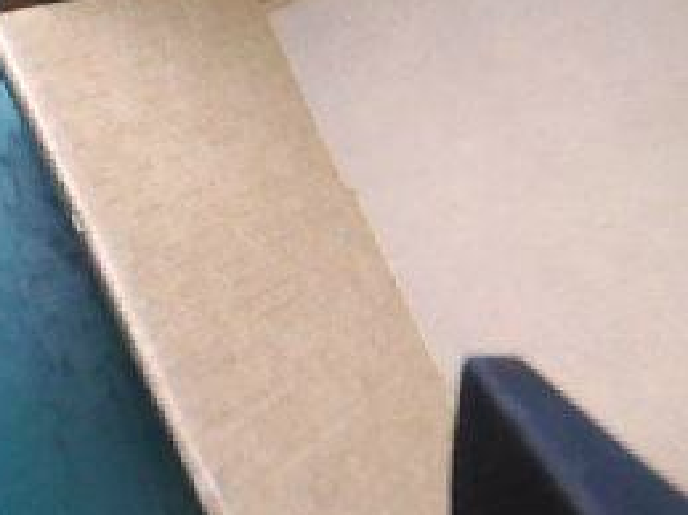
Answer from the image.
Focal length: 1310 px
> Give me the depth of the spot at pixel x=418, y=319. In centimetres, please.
37.6 cm
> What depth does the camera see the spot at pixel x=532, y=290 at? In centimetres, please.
38.2 cm
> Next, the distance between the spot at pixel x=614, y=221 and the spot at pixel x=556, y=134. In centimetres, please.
2.9 cm
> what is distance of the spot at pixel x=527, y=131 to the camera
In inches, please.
15.1 in
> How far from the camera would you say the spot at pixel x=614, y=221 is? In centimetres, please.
38.6 cm
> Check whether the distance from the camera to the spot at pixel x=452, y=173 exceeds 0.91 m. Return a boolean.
False
